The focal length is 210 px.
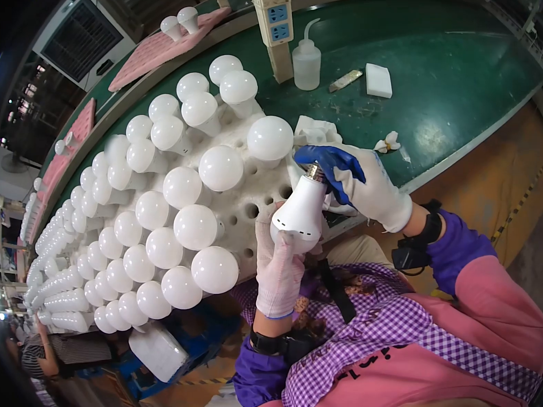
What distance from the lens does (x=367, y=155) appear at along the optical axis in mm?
212

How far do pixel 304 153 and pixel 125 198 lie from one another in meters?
0.428

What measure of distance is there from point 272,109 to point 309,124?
0.328 feet

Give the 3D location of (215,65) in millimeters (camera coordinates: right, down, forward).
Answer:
(-113, -258, 329)

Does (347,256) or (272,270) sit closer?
(272,270)

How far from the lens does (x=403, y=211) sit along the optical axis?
21.8 centimetres

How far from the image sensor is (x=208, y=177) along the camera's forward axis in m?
0.283

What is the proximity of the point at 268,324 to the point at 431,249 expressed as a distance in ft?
0.867

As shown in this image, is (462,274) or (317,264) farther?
(317,264)

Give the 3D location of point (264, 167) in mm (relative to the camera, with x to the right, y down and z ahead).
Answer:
(-13, -61, 360)

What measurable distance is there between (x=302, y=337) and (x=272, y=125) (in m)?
0.303

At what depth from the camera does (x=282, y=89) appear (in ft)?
1.519

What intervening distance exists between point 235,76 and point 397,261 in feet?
1.261

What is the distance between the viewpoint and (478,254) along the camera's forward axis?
0.631ft

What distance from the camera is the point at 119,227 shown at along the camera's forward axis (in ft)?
0.974

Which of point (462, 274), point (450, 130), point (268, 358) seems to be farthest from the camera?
point (450, 130)

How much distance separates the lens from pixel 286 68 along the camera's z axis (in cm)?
41.2

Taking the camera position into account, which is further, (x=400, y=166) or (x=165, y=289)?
(x=400, y=166)

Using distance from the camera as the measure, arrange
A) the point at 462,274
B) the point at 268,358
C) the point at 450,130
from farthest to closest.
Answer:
the point at 450,130, the point at 268,358, the point at 462,274

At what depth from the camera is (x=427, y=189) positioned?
3.641ft

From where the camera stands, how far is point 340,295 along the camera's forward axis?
13.11 inches

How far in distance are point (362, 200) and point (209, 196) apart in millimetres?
264

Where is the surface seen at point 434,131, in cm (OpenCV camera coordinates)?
(38.6, -17.4, 37.3)
